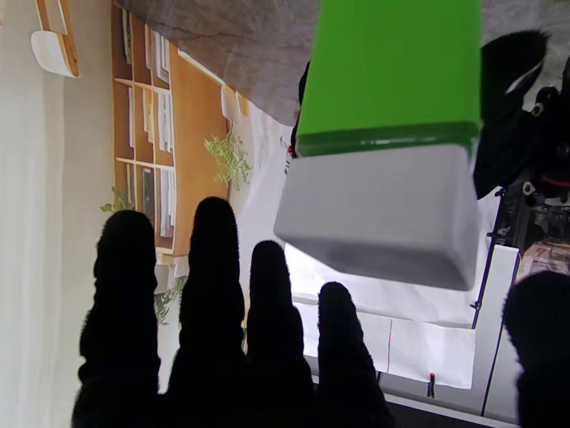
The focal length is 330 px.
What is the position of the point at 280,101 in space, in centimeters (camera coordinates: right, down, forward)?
(-1.1, -26.5, 76.6)

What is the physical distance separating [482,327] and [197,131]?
13.559 feet

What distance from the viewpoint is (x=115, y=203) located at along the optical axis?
0.42m

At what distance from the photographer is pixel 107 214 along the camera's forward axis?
40.7 cm

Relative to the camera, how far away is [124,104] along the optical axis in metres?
0.45

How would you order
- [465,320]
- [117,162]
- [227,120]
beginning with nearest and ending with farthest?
[117,162]
[227,120]
[465,320]

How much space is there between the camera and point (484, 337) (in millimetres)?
3624

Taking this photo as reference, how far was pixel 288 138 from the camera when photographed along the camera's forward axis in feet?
3.33

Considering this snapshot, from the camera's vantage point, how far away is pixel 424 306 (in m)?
1.71

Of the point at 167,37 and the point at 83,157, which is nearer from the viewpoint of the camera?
the point at 83,157

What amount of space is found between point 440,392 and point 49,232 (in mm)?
4285

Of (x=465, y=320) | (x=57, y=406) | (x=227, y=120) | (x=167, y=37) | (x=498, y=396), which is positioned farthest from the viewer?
(x=498, y=396)

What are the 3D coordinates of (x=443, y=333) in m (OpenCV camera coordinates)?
(0.812, 0.614, 1.661)

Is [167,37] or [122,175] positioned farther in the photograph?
[167,37]

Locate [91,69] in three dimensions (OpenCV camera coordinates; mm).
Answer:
(-245, -183, 406)

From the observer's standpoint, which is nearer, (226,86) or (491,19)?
(491,19)

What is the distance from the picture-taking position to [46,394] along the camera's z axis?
13.09 inches

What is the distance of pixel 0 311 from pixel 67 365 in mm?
99

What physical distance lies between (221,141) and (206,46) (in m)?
0.18

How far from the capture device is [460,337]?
164.2 centimetres

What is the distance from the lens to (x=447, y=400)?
3568 mm

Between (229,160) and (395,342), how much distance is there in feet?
4.77

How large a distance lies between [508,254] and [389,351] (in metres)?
2.96
